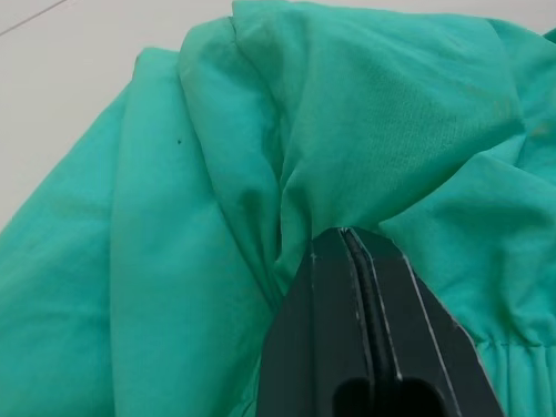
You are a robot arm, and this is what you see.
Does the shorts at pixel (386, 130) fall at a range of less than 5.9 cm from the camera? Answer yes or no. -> No
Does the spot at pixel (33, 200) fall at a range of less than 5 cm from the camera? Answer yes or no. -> No
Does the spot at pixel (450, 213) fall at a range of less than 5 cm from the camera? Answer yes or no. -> No
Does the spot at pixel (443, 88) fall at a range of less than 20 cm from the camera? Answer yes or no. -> Yes
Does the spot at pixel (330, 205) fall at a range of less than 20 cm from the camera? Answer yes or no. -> Yes
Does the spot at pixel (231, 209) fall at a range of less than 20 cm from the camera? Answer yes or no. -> Yes
